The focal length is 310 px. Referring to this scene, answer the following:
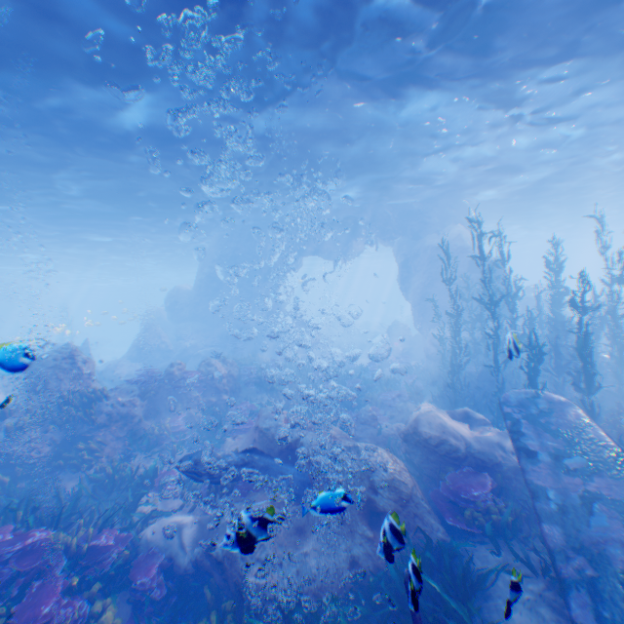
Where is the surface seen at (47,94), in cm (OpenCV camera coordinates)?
(-827, -680, 974)

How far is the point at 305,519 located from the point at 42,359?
1174cm

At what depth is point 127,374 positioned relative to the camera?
21.0 meters

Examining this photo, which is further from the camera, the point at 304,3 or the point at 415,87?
the point at 415,87

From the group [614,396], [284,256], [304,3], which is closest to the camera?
[304,3]

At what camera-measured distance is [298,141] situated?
1382 cm

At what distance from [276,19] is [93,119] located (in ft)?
25.2

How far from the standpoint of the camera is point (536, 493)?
643 centimetres

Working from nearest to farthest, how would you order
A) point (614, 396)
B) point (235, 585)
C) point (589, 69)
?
point (235, 585), point (589, 69), point (614, 396)

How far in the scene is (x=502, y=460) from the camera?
8.43m

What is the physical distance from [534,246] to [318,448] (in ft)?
214

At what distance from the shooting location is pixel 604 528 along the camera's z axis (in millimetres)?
5641

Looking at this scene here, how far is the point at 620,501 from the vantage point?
19.5 feet

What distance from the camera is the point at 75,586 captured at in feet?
20.4

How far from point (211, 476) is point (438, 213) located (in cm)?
2396

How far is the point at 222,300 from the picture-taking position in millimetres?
29062

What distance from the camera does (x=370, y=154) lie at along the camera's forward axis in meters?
15.6

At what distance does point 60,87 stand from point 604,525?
17.3 m

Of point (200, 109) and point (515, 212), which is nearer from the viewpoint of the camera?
point (200, 109)

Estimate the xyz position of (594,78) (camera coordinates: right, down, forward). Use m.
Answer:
(10.09, -8.34, 11.15)

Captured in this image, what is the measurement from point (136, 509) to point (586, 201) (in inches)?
1525

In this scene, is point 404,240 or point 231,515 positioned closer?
point 231,515

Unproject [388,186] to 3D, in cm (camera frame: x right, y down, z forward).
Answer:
(498, -816, 2031)
